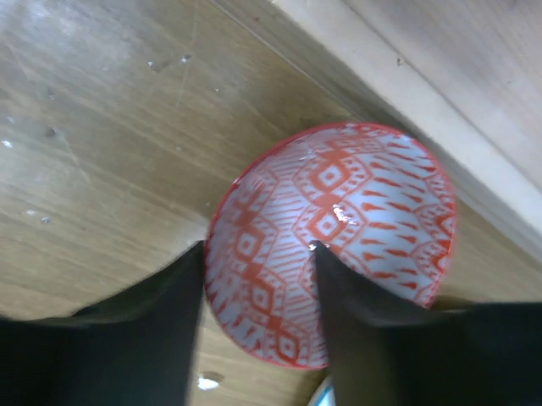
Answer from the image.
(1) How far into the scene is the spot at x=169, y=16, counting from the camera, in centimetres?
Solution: 14.6 cm
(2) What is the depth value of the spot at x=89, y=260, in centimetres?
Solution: 17.2 cm
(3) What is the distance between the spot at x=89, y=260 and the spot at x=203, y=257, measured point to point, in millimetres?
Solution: 81 mm
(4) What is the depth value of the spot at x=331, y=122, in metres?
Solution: 0.181 m
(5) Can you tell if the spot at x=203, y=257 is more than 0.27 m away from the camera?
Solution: no
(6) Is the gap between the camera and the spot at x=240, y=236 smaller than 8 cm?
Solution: no
